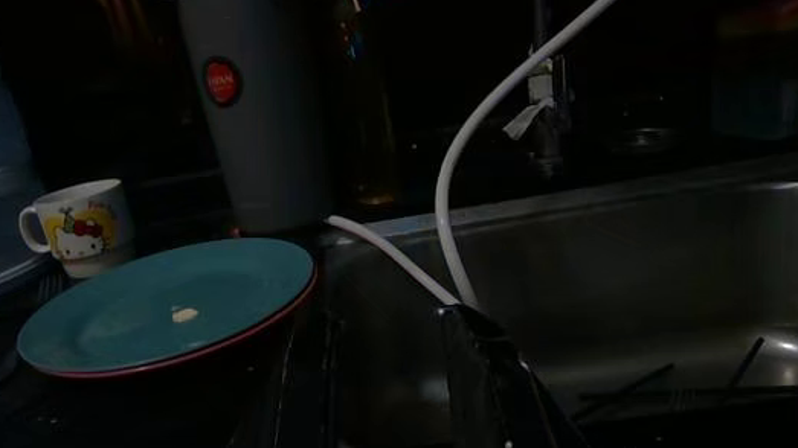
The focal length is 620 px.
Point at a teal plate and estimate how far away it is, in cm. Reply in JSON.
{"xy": [168, 307], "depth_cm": 51.3}
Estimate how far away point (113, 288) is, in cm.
53.8
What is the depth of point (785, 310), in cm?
64.3
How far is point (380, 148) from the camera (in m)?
0.668
